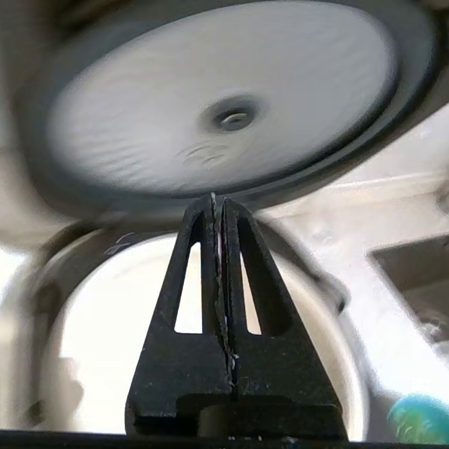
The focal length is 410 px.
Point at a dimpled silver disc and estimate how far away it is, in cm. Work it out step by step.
Position in the image: (295, 58)
Edge pixels: (50, 139), (396, 58)
Size in the image = sqrt((396 - 50)**2 + (139 - 58)**2) = 355 px
Actual size ~ 19.7 cm
Distance = focal length * actual size / size in the image = 410 * 19.7 / 355 = 22.8 cm
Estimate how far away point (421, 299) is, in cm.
88.6
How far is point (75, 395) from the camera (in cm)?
29.9
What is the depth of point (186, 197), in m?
0.360
